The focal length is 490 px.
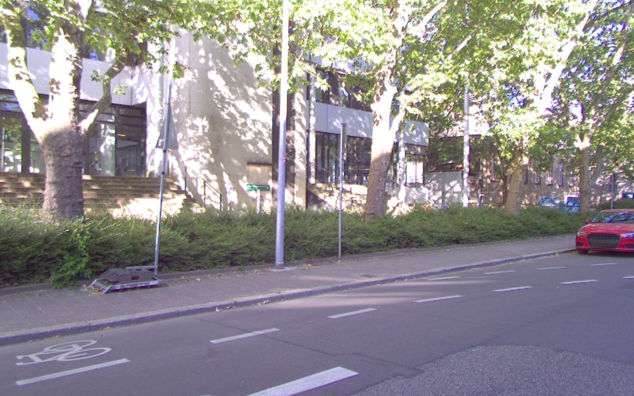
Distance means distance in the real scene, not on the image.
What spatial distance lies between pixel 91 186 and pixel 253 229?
23.7 feet

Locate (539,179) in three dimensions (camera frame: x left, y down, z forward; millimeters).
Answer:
(-25443, -2009, 59670)

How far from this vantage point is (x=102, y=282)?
762 cm

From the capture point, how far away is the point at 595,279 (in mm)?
10350

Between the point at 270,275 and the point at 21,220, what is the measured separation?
456 centimetres

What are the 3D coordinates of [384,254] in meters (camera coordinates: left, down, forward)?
(-1.74, 1.43, 13.11)

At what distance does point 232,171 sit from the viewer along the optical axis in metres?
19.6

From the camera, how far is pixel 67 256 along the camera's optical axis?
295 inches

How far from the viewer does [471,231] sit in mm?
17075

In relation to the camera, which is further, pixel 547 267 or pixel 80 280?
pixel 547 267

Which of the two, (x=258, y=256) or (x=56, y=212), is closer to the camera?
(x=56, y=212)

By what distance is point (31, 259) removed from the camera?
7.21 m

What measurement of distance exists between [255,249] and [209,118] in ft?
32.0

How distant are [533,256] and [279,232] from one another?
8499 mm

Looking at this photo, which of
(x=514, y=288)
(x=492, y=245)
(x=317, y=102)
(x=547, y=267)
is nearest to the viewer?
(x=514, y=288)

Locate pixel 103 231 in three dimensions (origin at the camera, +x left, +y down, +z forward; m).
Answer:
(3.64, 0.55, 8.09)

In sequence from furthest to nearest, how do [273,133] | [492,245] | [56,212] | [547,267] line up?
1. [273,133]
2. [492,245]
3. [547,267]
4. [56,212]

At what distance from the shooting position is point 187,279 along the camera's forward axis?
28.5ft

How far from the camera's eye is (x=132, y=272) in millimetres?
7717

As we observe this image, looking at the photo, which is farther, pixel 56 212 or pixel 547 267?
pixel 547 267

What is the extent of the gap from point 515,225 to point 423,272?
9341 millimetres

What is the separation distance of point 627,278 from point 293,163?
45.2ft

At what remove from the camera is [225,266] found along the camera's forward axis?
31.9 feet
